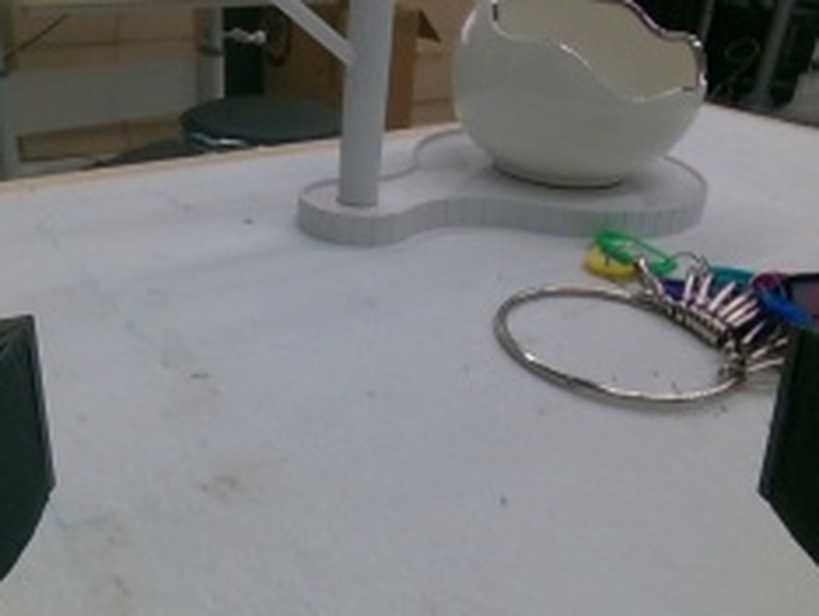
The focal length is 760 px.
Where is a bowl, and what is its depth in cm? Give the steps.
Location: (579, 82)
Endpoints: (463, 34), (676, 141)
Apparent size = sqrt((676 - 463)^2 + (141 - 34)^2) = 238 px
Physical size ≈ 12.3 cm
Depth = focal length * physical size / apparent size = 760 * 12.3 / 238 = 39.3 cm
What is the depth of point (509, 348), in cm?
28.1
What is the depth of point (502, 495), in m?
0.21
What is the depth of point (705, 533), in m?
0.20
